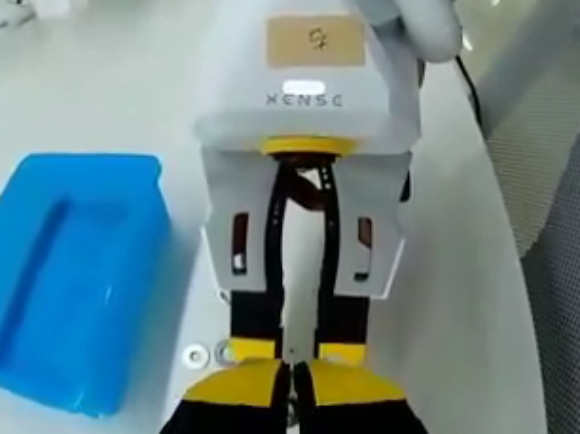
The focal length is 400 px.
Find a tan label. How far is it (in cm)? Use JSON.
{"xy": [317, 40], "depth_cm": 9.7}
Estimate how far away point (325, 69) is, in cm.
9.6
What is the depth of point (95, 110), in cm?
37.9
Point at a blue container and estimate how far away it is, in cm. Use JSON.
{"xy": [44, 309], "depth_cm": 22.6}
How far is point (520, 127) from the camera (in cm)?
32.9
